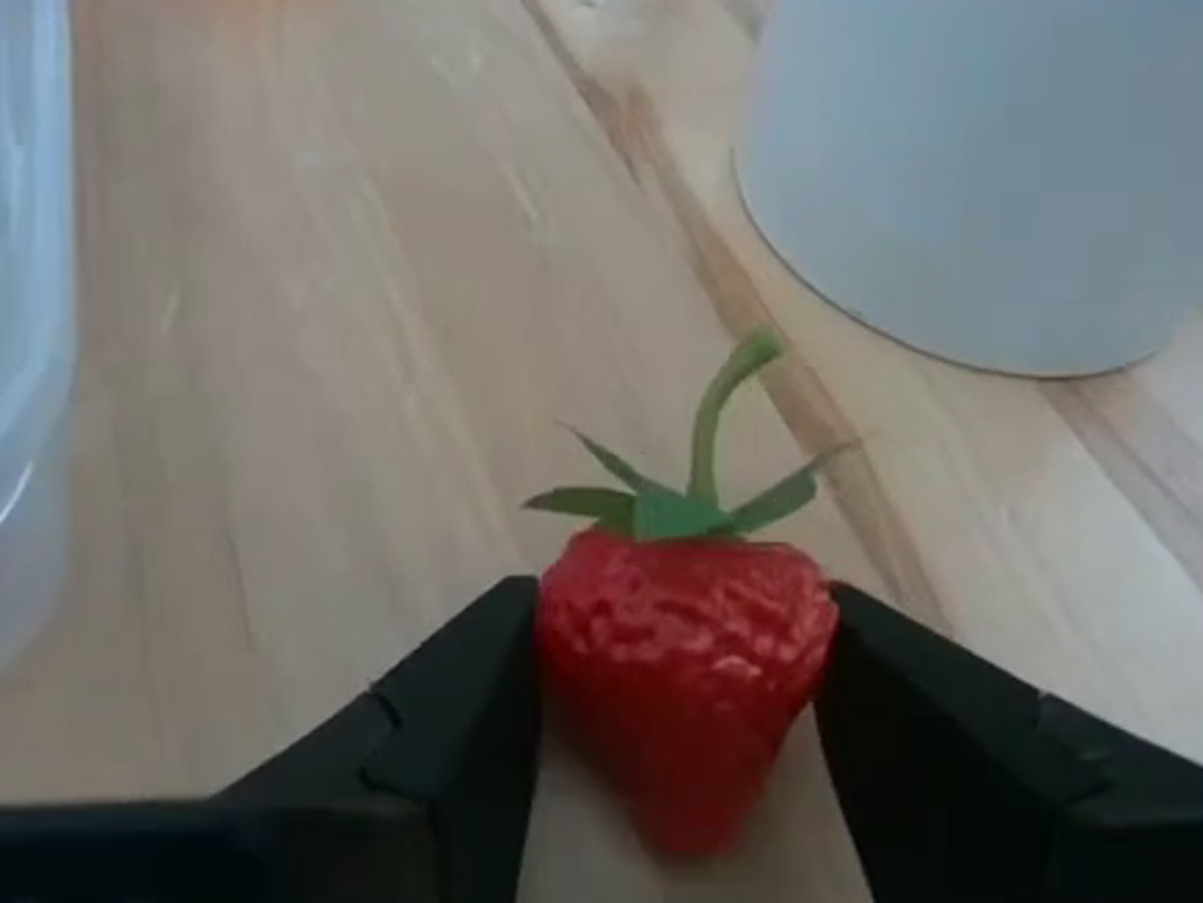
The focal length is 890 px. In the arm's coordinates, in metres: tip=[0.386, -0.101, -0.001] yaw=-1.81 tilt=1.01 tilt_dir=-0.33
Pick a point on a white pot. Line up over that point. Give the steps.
White pot: pixel (1091, 136)
Where the gripper would land: (686, 630)
Offset right in the picture ≈ 0.047 m
Offset up in the picture ≈ 0.052 m
Picture right, in the arm's axes = (cos(yaw), sin(yaw)) = (cos(-1.81), sin(-1.81)) = (-0.237, -0.972)
Picture up, in the arm's axes = (-sin(yaw), cos(yaw)) = (0.972, -0.237)
Move = offset right × picture right + offset up × picture up = 0.047 × (-0.237, -0.972) + 0.052 × (0.972, -0.237) = (0.039, -0.058) m
Goal = tip + move = (0.386, -0.101) + (0.039, -0.058) = (0.425, -0.159) m
Distance to move = √(0.039² + (-0.058)²) = 0.070 m
Lined up to begin with (within 0.02 m)? 0.070 ≥ 0.02, so no
